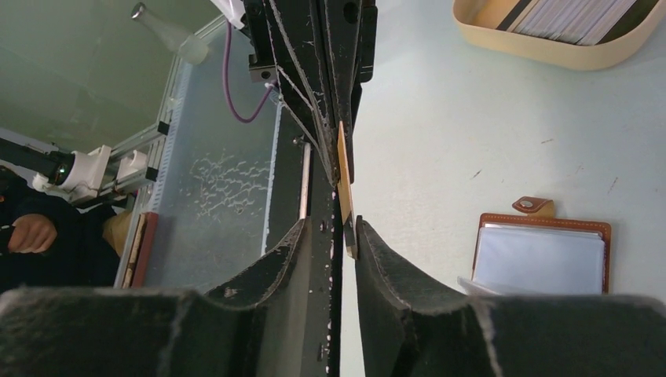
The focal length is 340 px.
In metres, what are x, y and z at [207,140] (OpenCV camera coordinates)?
(-0.264, -0.098, 0.697)

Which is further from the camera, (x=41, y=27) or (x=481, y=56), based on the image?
(x=41, y=27)

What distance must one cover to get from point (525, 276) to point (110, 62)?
1.707 m

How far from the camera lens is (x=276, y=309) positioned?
6.1cm

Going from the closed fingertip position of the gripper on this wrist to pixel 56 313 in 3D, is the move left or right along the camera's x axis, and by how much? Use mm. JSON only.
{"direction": "left", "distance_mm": 25}

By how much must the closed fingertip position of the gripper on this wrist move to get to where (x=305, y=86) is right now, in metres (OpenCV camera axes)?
(-0.013, -0.067, 0.017)

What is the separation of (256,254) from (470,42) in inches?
15.83

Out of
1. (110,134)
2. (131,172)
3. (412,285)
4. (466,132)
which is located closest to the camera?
(412,285)

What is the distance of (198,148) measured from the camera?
71.0 cm

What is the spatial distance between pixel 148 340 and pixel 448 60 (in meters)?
0.459

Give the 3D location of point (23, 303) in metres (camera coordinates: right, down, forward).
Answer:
(-0.030, 0.011, 0.032)

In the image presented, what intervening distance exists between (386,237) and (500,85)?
0.699 feet

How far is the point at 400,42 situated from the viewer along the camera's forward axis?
481mm

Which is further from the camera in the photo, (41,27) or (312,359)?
(41,27)

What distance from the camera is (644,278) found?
25.7 centimetres

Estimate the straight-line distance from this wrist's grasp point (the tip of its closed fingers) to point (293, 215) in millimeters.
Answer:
343

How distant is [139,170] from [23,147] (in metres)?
0.350

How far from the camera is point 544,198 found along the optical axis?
1.027 feet

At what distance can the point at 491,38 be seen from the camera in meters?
0.364

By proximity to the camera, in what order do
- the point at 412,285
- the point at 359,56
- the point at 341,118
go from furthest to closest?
1. the point at 359,56
2. the point at 341,118
3. the point at 412,285

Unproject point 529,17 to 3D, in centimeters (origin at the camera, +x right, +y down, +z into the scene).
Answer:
(19.0, -16.7, 32.8)

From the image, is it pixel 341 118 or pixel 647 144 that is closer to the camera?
pixel 341 118

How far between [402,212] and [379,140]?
0.351 ft

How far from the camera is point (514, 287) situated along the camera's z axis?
0.296 meters

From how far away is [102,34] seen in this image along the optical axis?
1321 mm

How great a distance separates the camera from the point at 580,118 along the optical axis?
0.318 metres

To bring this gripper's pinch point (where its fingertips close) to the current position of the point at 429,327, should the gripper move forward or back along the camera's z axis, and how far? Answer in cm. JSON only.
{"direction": "back", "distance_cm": 10.7}
